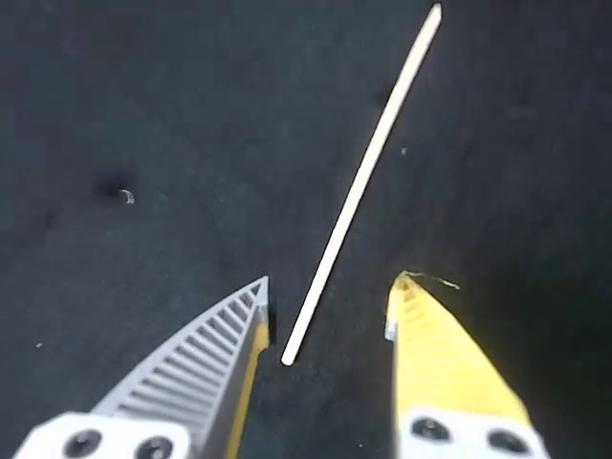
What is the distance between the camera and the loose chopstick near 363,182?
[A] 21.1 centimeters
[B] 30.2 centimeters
[A] 21.1 centimeters
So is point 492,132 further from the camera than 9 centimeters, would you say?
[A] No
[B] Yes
[B] Yes
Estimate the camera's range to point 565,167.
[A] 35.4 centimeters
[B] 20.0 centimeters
[B] 20.0 centimeters
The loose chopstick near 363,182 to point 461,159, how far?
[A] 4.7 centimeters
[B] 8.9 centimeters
[A] 4.7 centimeters
